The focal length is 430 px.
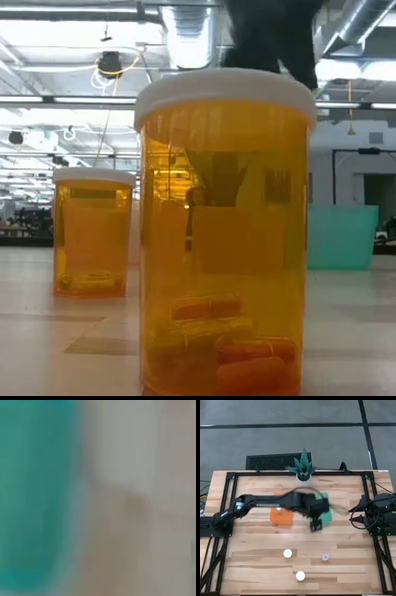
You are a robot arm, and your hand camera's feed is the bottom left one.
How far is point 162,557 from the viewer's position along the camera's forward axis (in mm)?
285

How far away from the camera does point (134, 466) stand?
289mm

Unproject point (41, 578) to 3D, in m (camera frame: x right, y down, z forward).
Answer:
(-0.038, 0.052, 0.278)

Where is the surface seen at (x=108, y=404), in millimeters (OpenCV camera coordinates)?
(6, -64, 291)

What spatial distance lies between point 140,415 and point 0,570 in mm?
139

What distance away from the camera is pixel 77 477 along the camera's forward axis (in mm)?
286

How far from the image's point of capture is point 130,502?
0.940 feet

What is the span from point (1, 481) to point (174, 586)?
132mm

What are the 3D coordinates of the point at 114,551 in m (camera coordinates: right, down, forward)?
(0.010, 0.035, 0.283)

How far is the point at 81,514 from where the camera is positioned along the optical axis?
0.284 meters

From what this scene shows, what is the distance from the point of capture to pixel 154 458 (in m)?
0.290

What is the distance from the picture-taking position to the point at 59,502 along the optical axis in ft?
0.929

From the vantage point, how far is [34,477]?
0.283 metres

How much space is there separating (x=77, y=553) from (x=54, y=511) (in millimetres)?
31

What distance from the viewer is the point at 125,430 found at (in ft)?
0.952
